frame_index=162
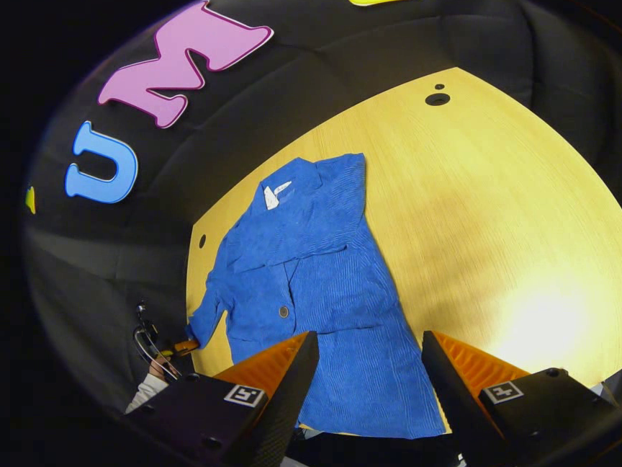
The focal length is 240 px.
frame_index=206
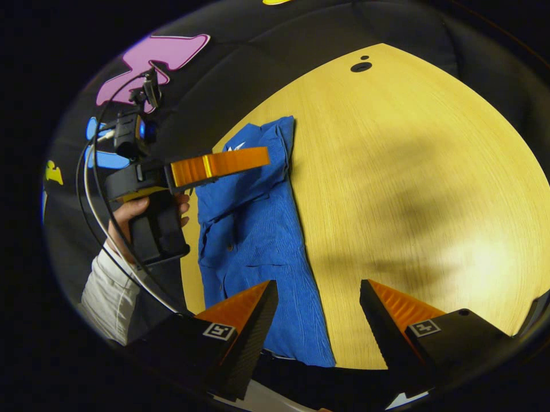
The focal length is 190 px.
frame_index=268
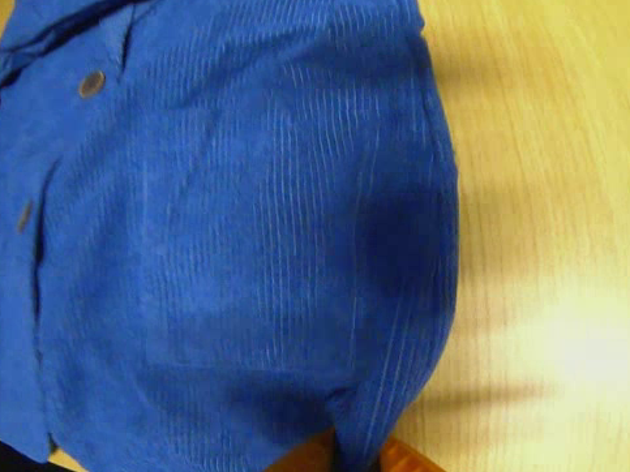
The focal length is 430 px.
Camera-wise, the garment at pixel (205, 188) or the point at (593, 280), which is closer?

The point at (593, 280) is nearer the lens.

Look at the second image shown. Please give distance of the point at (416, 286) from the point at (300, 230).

Around 182 millimeters, point to point.

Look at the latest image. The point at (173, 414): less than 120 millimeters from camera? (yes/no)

No.

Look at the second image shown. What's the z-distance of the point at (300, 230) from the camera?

Roughly 266 millimeters.

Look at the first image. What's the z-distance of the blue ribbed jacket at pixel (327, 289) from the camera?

The depth is 346 millimeters.

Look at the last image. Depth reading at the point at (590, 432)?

Looks like 126 millimeters.

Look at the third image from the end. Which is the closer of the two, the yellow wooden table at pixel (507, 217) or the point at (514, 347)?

The point at (514, 347).

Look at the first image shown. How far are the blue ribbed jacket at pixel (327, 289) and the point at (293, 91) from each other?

I'd say 474 millimeters.

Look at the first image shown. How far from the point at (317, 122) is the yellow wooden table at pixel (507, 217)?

Straight line: 512 millimeters.

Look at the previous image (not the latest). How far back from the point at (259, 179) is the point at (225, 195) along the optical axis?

by 116 millimeters

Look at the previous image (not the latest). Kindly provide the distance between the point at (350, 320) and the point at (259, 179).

About 302 millimeters apart.

